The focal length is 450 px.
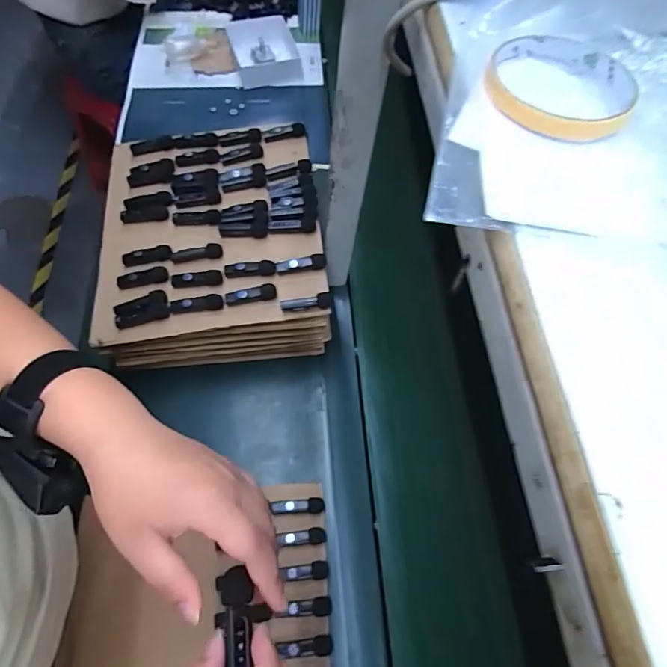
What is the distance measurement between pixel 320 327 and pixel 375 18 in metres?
0.33

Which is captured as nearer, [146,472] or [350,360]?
[146,472]

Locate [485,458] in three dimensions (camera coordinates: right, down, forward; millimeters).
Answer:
(190, 155, 558)

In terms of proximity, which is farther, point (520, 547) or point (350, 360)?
point (350, 360)

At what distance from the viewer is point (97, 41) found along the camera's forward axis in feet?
3.93

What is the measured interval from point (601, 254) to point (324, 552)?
0.46 meters

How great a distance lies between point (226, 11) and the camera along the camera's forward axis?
103.3cm

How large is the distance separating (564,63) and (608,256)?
0.14 meters

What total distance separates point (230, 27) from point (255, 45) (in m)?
0.09

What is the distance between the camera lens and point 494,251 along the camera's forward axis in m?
0.21

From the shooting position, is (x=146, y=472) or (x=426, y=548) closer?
(x=146, y=472)

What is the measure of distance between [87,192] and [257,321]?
56.87 inches

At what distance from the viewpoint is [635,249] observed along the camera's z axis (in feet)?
0.69

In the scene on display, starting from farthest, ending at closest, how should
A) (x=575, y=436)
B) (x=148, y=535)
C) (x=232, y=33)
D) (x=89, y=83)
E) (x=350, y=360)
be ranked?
(x=89, y=83)
(x=232, y=33)
(x=350, y=360)
(x=148, y=535)
(x=575, y=436)

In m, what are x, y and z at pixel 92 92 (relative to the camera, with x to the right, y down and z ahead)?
(-0.660, -0.660, 1.225)

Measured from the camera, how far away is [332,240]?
613 mm

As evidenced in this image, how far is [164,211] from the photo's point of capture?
2.052 ft

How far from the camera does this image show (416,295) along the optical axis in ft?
2.21

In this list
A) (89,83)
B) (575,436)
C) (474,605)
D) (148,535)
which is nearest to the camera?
(575,436)

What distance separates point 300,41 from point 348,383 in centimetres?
79.9

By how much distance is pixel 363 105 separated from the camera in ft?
1.41

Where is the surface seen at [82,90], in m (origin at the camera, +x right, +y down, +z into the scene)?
(-0.692, -0.670, 1.235)

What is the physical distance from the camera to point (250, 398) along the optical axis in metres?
0.63
